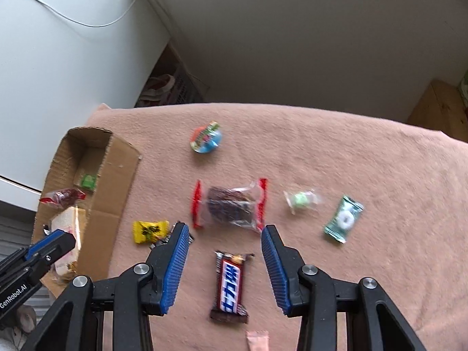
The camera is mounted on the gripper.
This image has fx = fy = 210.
width of the red-and-blue jelly cup:
4.2 centimeters.
spatial distance the pink sachet at pixel (x=258, y=349) to the green mint packet at pixel (x=343, y=219):
16.4 centimeters.
Distance (the yellow candy at pixel (x=149, y=231), the chocolate bar at pixel (x=230, y=287)):
11.9 centimeters.
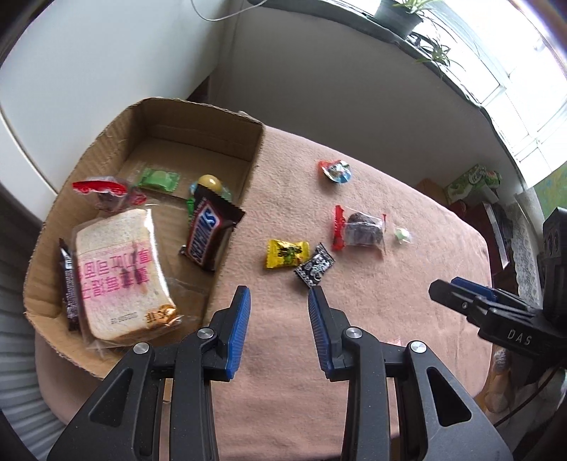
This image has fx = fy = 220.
width of the yellow candy at pixel (x=285, y=253):
2.6 centimeters.
spatial distance the yellow candy at pixel (x=285, y=253) to the bread pack at pixel (x=117, y=269):
15.7 centimeters.
Distance (the cardboard box at pixel (x=198, y=117), the black candy at pixel (x=315, y=267)):
20.8 centimeters.
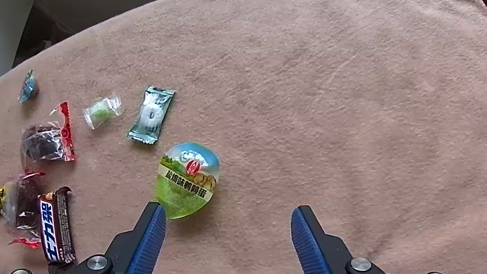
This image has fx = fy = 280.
width of the green egg-shaped pack:
4.1 centimeters.
